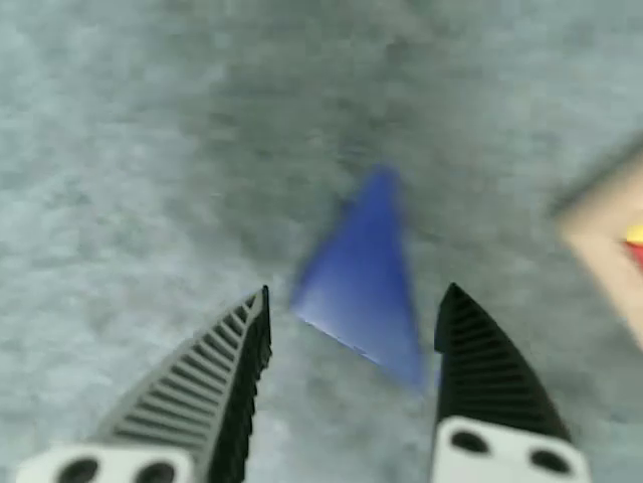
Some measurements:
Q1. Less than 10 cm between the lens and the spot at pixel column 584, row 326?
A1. no

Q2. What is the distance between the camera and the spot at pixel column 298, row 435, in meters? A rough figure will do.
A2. 0.15 m

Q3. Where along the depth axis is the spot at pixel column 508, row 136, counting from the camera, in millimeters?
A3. 119 mm

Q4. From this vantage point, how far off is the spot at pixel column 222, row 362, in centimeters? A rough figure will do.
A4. 10 cm

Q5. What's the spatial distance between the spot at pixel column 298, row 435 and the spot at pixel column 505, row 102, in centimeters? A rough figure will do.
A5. 12 cm

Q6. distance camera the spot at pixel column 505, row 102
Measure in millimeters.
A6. 117 mm

